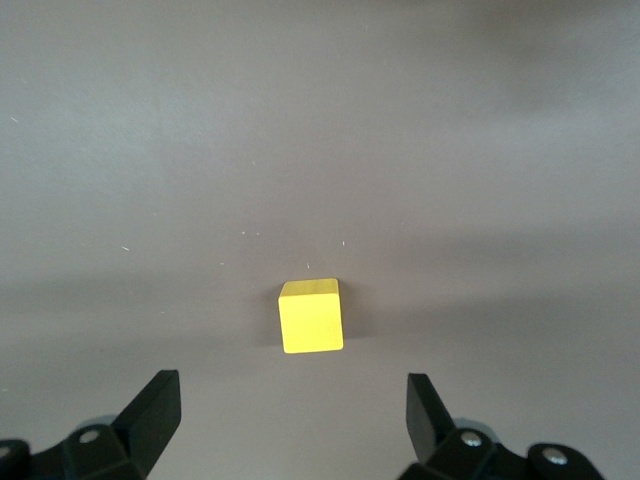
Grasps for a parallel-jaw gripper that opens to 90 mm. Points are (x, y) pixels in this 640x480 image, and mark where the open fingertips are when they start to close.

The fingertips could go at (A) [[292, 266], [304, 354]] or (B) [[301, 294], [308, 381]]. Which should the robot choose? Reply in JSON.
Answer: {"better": "A", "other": "finger_hits_object"}

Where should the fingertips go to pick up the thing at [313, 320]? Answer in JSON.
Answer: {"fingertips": [[272, 314], [353, 307]]}

